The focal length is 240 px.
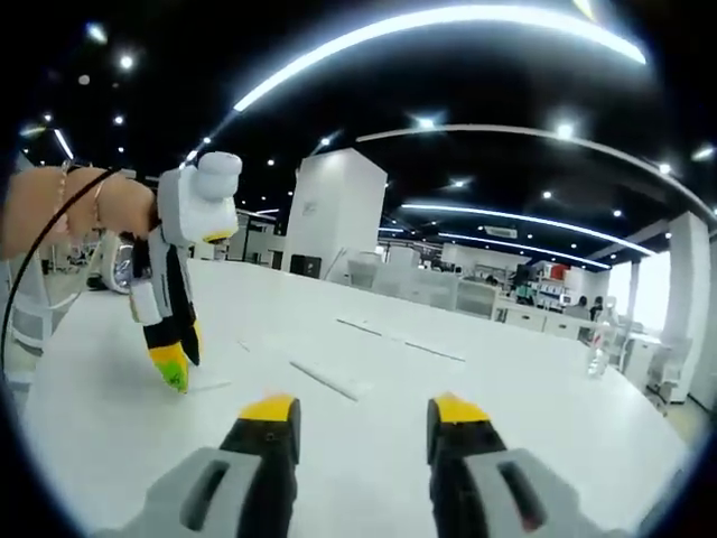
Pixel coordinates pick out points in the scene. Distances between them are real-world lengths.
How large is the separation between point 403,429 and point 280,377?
0.146m

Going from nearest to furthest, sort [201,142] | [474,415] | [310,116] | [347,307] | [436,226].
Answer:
[474,415] → [347,307] → [310,116] → [201,142] → [436,226]

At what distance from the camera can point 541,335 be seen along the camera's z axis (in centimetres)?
71.7

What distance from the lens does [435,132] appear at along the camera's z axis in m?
2.574

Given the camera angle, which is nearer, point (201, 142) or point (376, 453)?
point (376, 453)

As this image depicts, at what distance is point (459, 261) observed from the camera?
5149mm

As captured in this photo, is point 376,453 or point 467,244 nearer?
point 376,453

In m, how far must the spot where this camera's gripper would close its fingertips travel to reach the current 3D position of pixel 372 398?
0.129

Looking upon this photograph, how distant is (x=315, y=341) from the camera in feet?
1.257

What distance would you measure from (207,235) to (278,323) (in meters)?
0.301

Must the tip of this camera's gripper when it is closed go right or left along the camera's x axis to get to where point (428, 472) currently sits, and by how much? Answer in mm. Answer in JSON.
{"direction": "right", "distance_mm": 40}

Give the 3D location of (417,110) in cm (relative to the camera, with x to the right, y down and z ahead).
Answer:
(66.1, -206.2, 213.9)

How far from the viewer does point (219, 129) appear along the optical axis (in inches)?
99.43

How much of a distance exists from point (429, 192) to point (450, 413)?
499.1 cm

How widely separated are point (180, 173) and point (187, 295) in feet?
0.390

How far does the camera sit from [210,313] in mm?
396

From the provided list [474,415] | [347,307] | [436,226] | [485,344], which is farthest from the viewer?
[436,226]

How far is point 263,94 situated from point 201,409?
3.096m

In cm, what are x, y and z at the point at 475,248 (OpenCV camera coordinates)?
(270.6, -90.4, 505.6)

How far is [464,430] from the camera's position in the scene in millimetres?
73

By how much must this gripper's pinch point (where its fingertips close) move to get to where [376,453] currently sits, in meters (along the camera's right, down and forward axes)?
(0.001, 0.075, 0.024)

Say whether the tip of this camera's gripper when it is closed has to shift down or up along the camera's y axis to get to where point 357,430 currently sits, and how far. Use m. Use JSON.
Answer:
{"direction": "down", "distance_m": 0.070}

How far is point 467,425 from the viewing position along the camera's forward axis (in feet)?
0.248

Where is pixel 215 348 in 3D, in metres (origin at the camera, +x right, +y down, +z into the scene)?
(-0.197, 0.083, 0.269)

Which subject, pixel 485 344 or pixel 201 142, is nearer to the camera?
pixel 485 344

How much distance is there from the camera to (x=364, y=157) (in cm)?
306.3

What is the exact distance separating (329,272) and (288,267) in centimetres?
70.6
